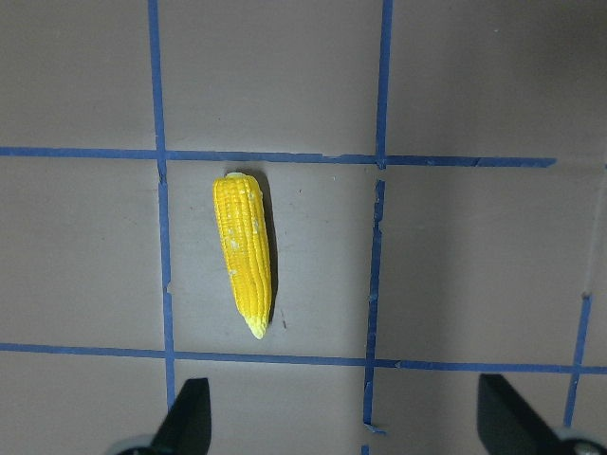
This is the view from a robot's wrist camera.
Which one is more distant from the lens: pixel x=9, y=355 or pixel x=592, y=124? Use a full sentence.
Of the two, pixel x=9, y=355 and pixel x=592, y=124, the farther is pixel x=9, y=355.
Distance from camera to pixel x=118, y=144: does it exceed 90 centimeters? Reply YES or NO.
NO
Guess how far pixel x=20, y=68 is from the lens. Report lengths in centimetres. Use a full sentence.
The distance from the camera to pixel x=20, y=68 is 46.5 centimeters.
